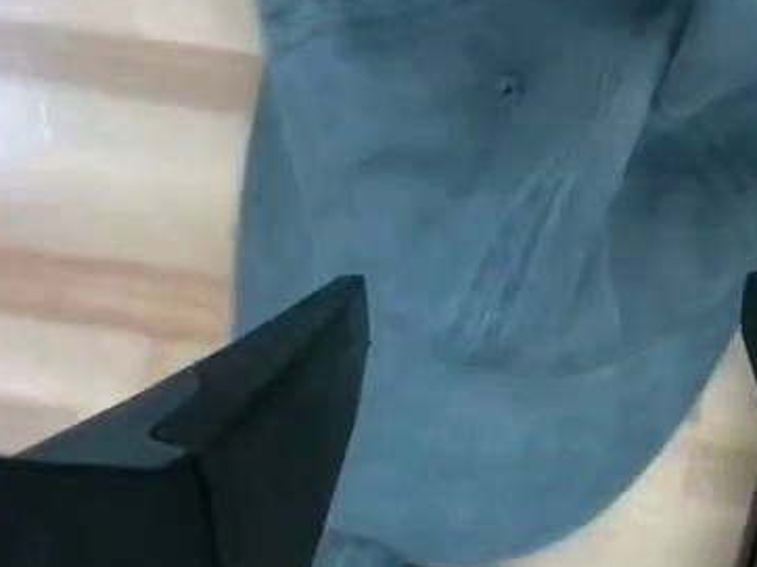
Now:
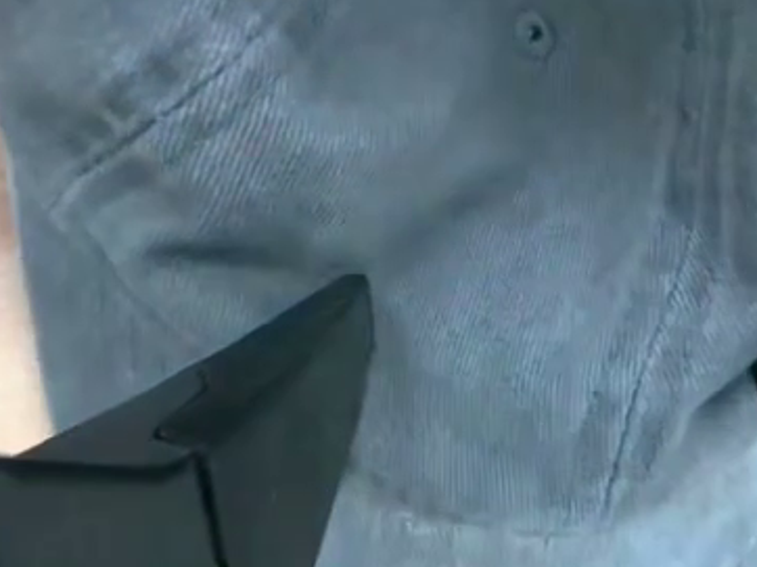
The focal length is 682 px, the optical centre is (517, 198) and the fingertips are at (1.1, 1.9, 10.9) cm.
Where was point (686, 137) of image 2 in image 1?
[558, 163]
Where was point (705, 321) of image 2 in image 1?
[527, 271]
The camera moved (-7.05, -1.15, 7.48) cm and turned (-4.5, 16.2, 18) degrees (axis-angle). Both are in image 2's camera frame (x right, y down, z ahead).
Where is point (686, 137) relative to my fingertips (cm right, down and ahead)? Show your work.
Same point in image 1: (558, 163)
Lens distortion: small
With the camera's turn undone = (558, 163) rotated by (4.5, -16.2, -18) degrees = (343, 127)
Parallax in x = 343 − 686 = -343 px
Pixels from centre = 343 − 517 = -174 px
Depth = (focal length × move right − pixels from centre × move ahead) ÷ parallax = (682 × (-7.05) − (-174) × 7.48) ÷ (-343) = (-4808.1 − (-1301.52)) ÷ (-343) = -3506.58 ÷ (-343) = 10.2 cm
Right of the camera = (x − centre x) × depth ÷ focal length = (686 − 517) × 10.2 ÷ 682 = 2.5 cm
Down from the camera = (y − centre y) × depth ÷ focal length = (137 − 198) × 10.2 ÷ 682 = -0.9 cm
From the fingertips = (right, down, depth) − fingertips = (2.5, -0.9, 10.2) − (1.1, 1.9, 10.9) = (1.4, -2.8, -0.7) cm
Between the fingers? no
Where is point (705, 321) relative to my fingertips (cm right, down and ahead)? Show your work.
Same point in image 1: (527, 271)
Lens distortion: small
With the camera's turn undone = (527, 271) rotated by (4.5, -16.2, -18) degrees = (348, 243)
Parallax in x = 348 − 705 = -357 px
Pixels from centre = 348 − 517 = -169 px
Depth = (focal length × move right − pixels from centre × move ahead) ÷ parallax = (682 × (-7.05) − (-169) × 7.48) ÷ (-357) = (-4808.1 − (-1264.12)) ÷ (-357) = -3543.98 ÷ (-357) = 9.9 cm
Right of the camera = (x − centre x) × depth ÷ focal length = (705 − 517) × 9.9 ÷ 682 = 2.7 cm
Down from the camera = (y − centre y) × depth ÷ focal length = (321 − 198) × 9.9 ÷ 682 = 1.8 cm
From the fingertips = (right, down, depth) − fingertips = (2.7, 1.8, 9.9) − (1.1, 1.9, 10.9) = (1.6, -0.1, -1.0) cm
Between the fingers? yes
